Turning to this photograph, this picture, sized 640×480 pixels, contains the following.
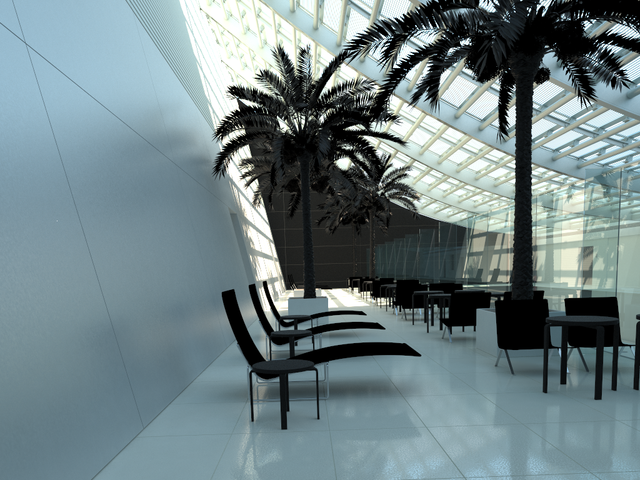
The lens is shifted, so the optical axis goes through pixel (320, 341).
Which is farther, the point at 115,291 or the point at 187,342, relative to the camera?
the point at 187,342

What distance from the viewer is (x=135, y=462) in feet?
13.0

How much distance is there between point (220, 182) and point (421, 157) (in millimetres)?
13130

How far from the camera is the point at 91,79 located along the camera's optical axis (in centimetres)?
583

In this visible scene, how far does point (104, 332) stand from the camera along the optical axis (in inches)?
176

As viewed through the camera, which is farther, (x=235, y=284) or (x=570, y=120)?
(x=570, y=120)

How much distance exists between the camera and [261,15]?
22003 millimetres

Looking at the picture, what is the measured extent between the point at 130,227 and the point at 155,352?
1.40 m

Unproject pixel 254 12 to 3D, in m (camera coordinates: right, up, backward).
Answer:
(-2.53, 12.74, -21.12)

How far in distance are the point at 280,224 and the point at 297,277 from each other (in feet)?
12.7

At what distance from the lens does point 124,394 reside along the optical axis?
454 centimetres

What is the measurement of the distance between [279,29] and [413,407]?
2115cm

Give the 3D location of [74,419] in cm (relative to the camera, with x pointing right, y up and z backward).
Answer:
(-162, -51, -360)

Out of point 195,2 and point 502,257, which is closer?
point 502,257

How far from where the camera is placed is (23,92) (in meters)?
4.09

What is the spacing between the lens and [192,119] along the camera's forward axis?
12750 mm

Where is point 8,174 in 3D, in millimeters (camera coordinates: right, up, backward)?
(-2029, 1086, -3549)

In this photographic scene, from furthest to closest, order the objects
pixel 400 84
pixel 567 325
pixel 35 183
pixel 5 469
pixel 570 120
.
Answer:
pixel 400 84, pixel 570 120, pixel 567 325, pixel 35 183, pixel 5 469

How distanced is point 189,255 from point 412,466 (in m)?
5.94

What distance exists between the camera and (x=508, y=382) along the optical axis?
6.26m

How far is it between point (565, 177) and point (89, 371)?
2311 cm

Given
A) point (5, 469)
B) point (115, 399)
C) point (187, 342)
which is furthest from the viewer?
point (187, 342)

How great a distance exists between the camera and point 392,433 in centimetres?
447
